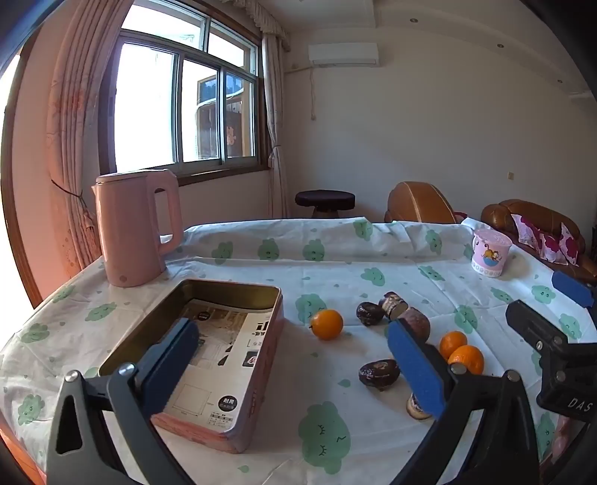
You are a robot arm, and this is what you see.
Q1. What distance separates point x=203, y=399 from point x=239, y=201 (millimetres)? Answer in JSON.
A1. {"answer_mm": 1922}

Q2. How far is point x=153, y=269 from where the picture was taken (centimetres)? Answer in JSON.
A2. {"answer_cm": 39.7}

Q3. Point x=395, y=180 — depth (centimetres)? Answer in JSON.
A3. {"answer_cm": 227.6}

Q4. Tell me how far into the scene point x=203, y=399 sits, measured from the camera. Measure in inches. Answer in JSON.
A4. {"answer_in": 7.0}

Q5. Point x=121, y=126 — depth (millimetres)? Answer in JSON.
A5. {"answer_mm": 840}

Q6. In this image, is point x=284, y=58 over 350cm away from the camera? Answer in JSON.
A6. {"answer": false}

